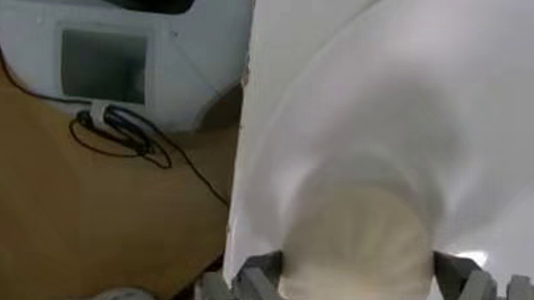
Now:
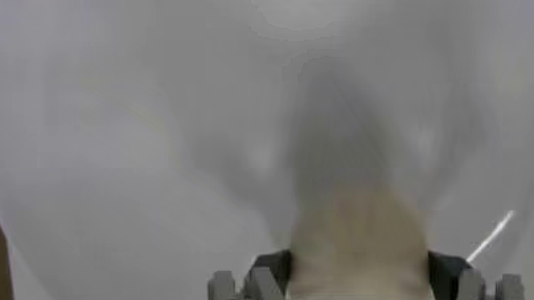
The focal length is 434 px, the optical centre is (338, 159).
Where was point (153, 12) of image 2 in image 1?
[413, 127]
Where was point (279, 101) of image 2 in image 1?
[517, 244]
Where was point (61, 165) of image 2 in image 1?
hidden
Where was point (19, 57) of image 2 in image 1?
[281, 151]
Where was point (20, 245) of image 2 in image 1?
out of view
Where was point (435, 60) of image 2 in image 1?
out of view
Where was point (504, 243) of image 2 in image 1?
out of view
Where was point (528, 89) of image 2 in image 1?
out of view
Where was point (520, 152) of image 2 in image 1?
out of view
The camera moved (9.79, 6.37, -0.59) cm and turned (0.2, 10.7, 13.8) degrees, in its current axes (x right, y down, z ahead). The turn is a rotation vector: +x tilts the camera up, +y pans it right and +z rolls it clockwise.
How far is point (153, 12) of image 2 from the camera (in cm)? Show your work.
Same point in image 1: (413, 127)
Lens distortion: small
With the camera's turn undone = (413, 127) rotated by (-0.2, -10.7, -13.8) degrees = (323, 122)
Shift in x = 323 - 153 = 170 px
Pixels from centre = 323 - 338 = -15 px
Depth = (focal length * move right - pixels from centre * move ahead) / shift = (434 * 9.79 - (-15) * (-0.59)) / 170 = (4248.86 - 8.85) / 170 = 4240.01 / 170 = 24.9 cm
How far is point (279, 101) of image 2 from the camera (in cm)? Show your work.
Same point in image 1: (517, 244)
Lens distortion: small
With the camera's turn undone = (517, 244) rotated by (-0.2, -10.7, -13.8) degrees = (443, 207)
Shift in x = 443 - 279 = 164 px
Pixels from centre = 443 - 338 = 105 px
Depth = (focal length * move right - pixels from centre * move ahead) / shift = (434 * 9.79 - 105 * (-0.59)) / 164 = (4248.86 - (-61.95)) / 164 = 4310.81 / 164 = 26.3 cm
